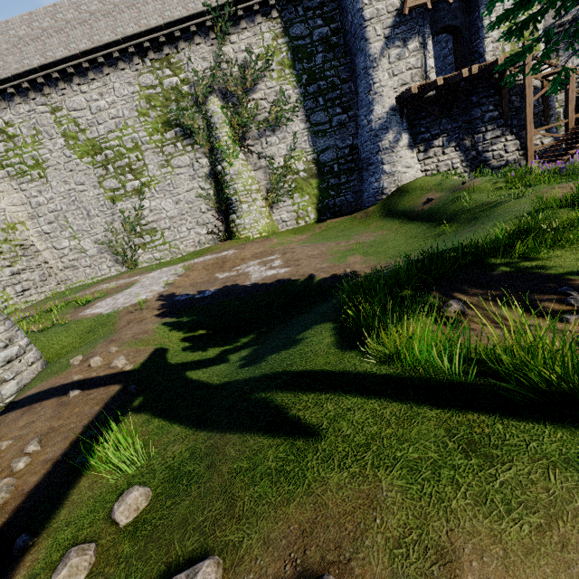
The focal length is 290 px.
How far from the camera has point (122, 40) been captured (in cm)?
1738

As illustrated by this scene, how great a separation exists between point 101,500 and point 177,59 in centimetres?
2319

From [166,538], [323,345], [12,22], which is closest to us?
[166,538]

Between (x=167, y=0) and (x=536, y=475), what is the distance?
25048 mm

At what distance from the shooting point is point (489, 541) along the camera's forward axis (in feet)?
4.44

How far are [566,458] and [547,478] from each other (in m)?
0.18

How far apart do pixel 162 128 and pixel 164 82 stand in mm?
2626

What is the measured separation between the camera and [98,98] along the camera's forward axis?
61.1 ft

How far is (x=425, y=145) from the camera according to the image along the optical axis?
18031 mm

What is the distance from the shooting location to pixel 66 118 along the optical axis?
61.8 ft

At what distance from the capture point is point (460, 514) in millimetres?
1484

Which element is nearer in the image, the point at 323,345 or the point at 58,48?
the point at 323,345

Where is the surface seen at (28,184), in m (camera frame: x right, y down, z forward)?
(-17.95, -7.25, 19.91)

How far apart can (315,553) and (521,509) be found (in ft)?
3.51

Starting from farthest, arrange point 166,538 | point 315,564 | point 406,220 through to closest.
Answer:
1. point 406,220
2. point 166,538
3. point 315,564

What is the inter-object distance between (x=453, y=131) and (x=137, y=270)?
22123mm

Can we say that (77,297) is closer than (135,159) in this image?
Yes

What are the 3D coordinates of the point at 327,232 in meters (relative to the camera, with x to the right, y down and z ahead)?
(2.48, -3.65, 18.67)

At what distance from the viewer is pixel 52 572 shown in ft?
7.43

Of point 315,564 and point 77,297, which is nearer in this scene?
point 315,564

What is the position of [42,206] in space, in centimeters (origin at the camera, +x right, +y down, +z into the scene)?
(-1741, -583, 2038)

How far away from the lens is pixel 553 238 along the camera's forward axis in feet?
17.4

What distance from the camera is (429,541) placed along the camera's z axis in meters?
1.43
